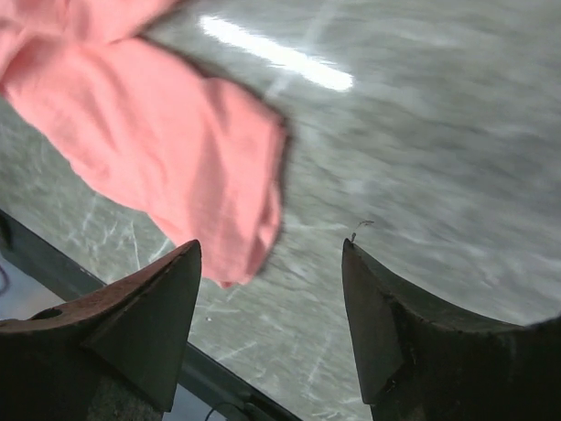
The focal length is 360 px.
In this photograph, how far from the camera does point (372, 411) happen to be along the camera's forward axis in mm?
98

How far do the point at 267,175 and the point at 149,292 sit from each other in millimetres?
128

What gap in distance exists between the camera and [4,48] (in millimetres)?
235

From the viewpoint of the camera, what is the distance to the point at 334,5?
0.16 m

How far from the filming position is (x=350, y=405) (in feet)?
1.06

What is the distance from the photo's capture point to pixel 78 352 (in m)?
0.06

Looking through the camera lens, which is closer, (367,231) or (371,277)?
(371,277)

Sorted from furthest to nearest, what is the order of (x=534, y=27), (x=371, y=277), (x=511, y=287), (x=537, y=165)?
(x=511, y=287) > (x=537, y=165) > (x=534, y=27) > (x=371, y=277)

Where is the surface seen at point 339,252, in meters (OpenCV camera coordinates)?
(0.038, 0.027, 0.233)

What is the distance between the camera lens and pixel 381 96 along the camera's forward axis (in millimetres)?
169

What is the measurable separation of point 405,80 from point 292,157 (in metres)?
0.08

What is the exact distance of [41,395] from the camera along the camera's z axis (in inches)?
2.28

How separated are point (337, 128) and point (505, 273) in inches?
4.56

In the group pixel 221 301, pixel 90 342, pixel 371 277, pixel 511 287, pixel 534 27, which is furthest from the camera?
pixel 221 301

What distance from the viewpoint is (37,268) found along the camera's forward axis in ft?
1.72

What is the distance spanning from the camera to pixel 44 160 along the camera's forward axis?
1.178 ft

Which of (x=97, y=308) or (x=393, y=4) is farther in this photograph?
(x=393, y=4)

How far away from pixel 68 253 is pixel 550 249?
0.49m

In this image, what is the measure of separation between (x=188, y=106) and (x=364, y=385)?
0.17m

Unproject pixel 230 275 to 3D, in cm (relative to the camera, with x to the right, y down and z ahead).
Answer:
(-3.6, 4.7, 26.1)

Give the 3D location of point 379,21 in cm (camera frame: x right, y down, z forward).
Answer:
(4.3, -8.2, 15.3)

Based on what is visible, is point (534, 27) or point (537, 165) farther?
point (537, 165)

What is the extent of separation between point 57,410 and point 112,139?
0.23 metres
